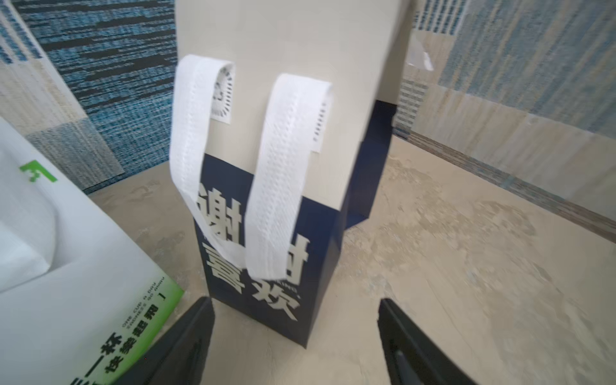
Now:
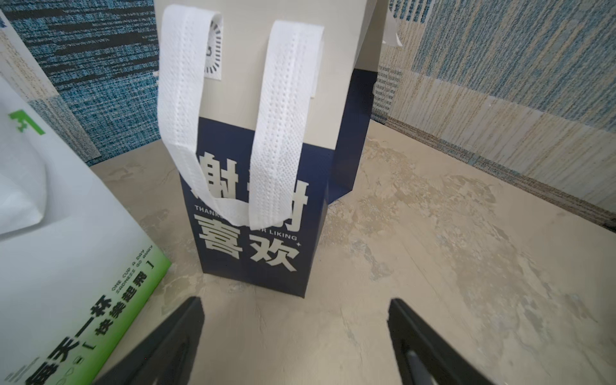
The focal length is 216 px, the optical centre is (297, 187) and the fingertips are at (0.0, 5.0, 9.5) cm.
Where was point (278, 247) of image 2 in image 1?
[278, 293]
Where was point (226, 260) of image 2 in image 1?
[231, 292]
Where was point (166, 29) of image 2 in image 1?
[179, 81]
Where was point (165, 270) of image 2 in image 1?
[177, 300]
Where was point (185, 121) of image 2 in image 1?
[190, 170]
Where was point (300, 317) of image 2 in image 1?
[313, 361]
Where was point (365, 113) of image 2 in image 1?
[384, 143]
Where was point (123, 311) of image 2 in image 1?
[133, 346]
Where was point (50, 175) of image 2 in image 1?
[60, 221]
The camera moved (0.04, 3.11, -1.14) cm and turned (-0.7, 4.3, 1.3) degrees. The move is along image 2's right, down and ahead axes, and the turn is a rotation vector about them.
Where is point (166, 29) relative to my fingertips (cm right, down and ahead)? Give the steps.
Match in image 1: (179, 81)
Lens distortion: small
Corrected for the turn = (179, 81) rotated by (0.7, -4.3, -1.3) degrees = (154, 76)
Shift in y = 76 - 29 = 47 px
Pixels from centre = 76 - 187 = -111 px
Depth = (focal length × move down - pixels from centre × move ahead) / shift = (216 × 3.11 - (-111) × (-1.14)) / 47 = (671.76 - 126.54) / 47 = 545.22 / 47 = 11.6 cm
Right of the camera ≈ -7.0 cm
Down from the camera ≈ -8.0 cm
From the fingertips = (right, down, depth) - fingertips = (-7.0, -8.0, 11.6) - (0.0, 5.0, 9.5) = (-7.0, -13.0, 2.1) cm
Between the fingers? no
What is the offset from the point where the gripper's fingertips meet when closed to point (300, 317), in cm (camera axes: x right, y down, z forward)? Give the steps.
Match in image 1: (313, 361)
Lens distortion: small
Corrected for the turn = (313, 361) rotated by (0.7, -4.3, -1.3) degrees = (301, 356)
Shift in y = 356 - 317 = 39 px
Pixels from centre = 356 - 187 = 169 px
Depth = (focal length × move down - pixels from centre × move ahead) / shift = (216 × 3.11 - 169 × (-1.14)) / 39 = (671.76 - (-192.66)) / 39 = 864.42 / 39 = 22.2 cm
Right of the camera ≈ 0.2 cm
Down from the camera ≈ 12.6 cm
From the fingertips = (right, down, depth) - fingertips = (0.2, 12.6, 22.2) - (0.0, 5.0, 9.5) = (0.2, 7.6, 12.7) cm
Between the fingers? no
